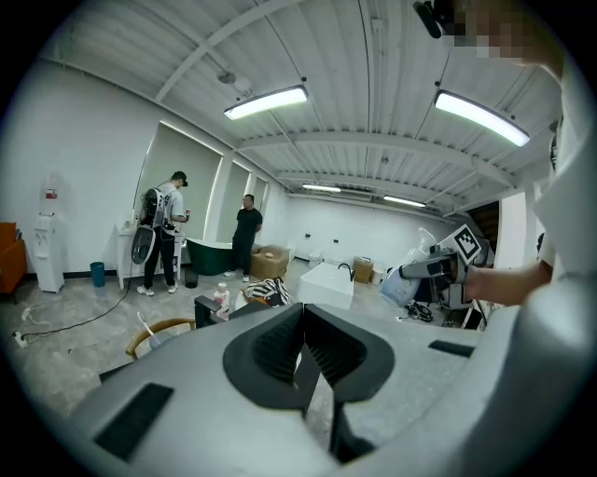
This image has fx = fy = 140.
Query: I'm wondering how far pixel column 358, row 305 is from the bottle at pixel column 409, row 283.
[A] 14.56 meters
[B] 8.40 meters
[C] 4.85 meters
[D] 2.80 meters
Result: D
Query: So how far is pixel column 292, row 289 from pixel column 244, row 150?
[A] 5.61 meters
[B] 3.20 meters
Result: B
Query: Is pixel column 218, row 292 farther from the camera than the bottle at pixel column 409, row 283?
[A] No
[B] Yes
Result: B
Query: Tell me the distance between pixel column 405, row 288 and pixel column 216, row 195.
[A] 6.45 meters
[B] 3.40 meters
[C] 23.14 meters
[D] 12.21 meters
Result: B
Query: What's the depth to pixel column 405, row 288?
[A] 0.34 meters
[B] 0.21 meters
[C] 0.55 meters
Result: B
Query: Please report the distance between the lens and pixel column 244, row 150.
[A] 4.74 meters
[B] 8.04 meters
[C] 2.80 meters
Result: C
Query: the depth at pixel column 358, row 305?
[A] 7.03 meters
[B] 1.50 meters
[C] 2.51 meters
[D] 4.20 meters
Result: C
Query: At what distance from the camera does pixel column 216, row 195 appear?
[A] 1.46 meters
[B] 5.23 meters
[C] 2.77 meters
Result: C
